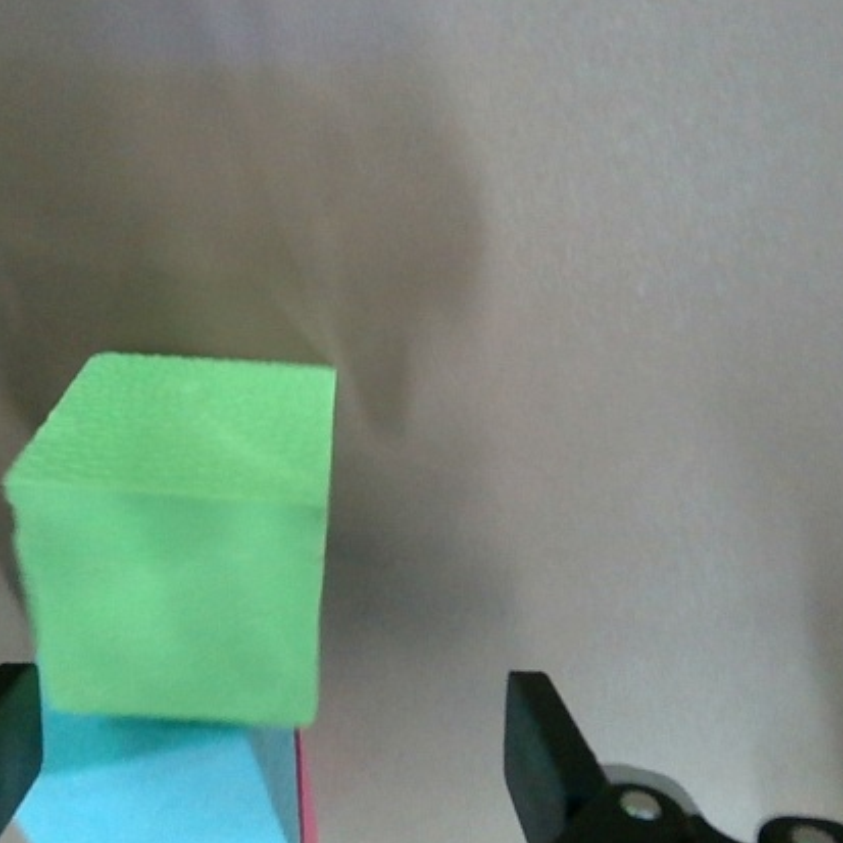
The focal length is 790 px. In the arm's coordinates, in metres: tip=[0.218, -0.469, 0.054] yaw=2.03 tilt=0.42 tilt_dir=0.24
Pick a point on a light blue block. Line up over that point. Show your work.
Light blue block: pixel (156, 811)
Where the gripper would land: (277, 696)
Offset right in the image ≈ -0.031 m
Offset up in the image ≈ -0.040 m
Image right, in the arm's axes = (cos(yaw), sin(yaw)) = (cos(2.03), sin(2.03)) = (-0.443, 0.896)
Image up, in the arm's axes = (-sin(yaw), cos(yaw)) = (-0.896, -0.443)
Move = offset right * image right + offset up * image up = -0.031 * (-0.443, 0.896) + (-0.040) * (-0.896, -0.443) = (0.050, -0.010) m
Goal = tip + move = (0.218, -0.469) + (0.050, -0.010) = (0.268, -0.479) m
Length of the move = sqrt(0.050^2 + (-0.010)^2) = 0.051 m
Already lined up (within 0.02 m)? 0.051 >= 0.02, so no
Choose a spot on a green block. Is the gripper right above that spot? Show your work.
Green block: pixel (178, 548)
Where the gripper would land: (277, 696)
Offset right in the image ≈ -0.016 m
Offset up in the image ≈ 0.039 m
Image right, in the arm's axes = (cos(yaw), sin(yaw)) = (cos(2.03), sin(2.03)) = (-0.443, 0.896)
Image up, in the arm's axes = (-sin(yaw), cos(yaw)) = (-0.896, -0.443)
Move = offset right * image right + offset up * image up = -0.016 * (-0.443, 0.896) + 0.039 * (-0.896, -0.443) = (-0.028, -0.032) m
Goal = tip + move = (0.218, -0.469) + (-0.028, -0.032) = (0.190, -0.501) m
Length of the move = sqrt((-0.028)^2 + (-0.032)^2) = 0.043 m
Lined up (within 0.02 m)? 0.043 >= 0.02, so no
